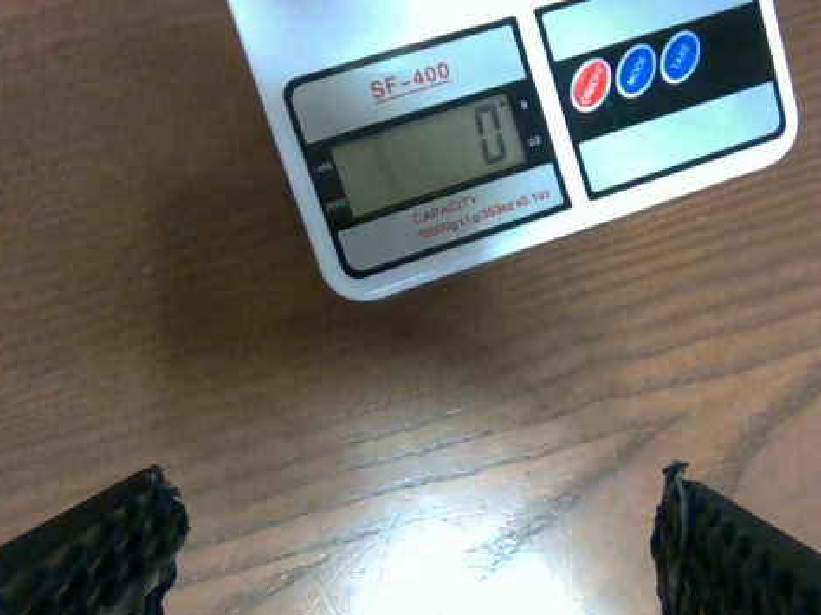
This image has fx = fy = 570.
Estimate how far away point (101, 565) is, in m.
0.08
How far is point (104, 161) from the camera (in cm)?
16.3
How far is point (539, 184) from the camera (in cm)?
16.0
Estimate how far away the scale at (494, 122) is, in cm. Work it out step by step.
Real size: about 15.1 cm
Edge pixels: (279, 149), (787, 149)
Apparent size = 787 - 279 = 508 px
Depth = focal length * real size / apparent size = 570 * 15.1 / 508 = 16.9 cm
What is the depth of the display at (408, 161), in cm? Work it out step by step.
Real size: about 5.1 cm
Edge pixels: (341, 183), (515, 127)
Apparent size = sqrt((515 - 341)^2 + (183 - 127)^2) = 183 px
Depth = focal length * real size / apparent size = 570 * 5.1 / 183 = 15.9 cm
